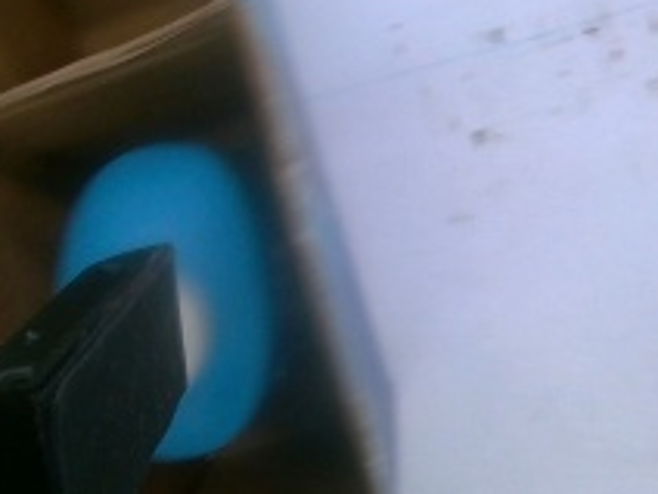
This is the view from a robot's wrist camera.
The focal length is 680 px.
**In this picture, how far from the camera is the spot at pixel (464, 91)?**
approximately 0.33 meters

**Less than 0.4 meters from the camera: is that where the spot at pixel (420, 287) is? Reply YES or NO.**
YES

